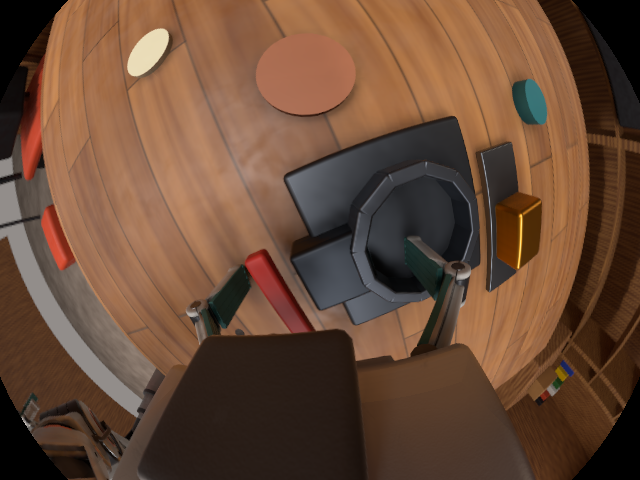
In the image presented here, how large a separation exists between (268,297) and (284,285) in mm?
13

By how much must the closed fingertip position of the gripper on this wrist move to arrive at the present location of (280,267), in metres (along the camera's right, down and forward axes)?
(-0.038, 0.004, 0.013)

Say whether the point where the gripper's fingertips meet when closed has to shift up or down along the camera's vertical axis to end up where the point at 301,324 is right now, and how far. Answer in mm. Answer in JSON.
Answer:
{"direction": "down", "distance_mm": 38}

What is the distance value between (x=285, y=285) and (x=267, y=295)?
0.044 feet

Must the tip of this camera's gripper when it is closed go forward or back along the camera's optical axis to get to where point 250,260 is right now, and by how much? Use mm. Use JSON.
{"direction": "back", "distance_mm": 52}

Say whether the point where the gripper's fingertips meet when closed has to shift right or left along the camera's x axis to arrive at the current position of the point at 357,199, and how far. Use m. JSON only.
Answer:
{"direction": "right", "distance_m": 0.023}

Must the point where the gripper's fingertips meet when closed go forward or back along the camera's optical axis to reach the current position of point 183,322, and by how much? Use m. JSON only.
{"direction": "forward", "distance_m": 0.034}

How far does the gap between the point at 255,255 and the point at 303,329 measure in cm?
6.4

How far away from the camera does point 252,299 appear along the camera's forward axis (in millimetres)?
196

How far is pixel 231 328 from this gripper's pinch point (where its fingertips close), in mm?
136

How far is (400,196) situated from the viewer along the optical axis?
15.4cm

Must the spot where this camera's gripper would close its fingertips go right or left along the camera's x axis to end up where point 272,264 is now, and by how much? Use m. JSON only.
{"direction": "left", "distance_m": 0.032}

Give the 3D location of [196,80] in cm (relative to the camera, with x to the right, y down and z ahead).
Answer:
(-10.5, -13.6, 12.0)

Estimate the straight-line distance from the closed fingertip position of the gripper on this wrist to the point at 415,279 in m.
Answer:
0.09

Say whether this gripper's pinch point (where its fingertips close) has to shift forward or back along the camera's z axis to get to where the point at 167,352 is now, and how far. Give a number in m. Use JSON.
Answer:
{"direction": "forward", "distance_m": 0.056}

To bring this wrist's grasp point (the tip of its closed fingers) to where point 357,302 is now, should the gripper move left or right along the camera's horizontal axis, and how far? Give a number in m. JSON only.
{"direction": "right", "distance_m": 0.032}

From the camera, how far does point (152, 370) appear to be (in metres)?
1.54

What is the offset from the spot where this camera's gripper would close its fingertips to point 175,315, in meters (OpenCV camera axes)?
(-0.178, 0.071, 0.030)

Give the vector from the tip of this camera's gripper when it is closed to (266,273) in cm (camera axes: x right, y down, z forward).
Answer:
(-3.5, -0.1, -4.9)

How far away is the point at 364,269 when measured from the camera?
144 millimetres
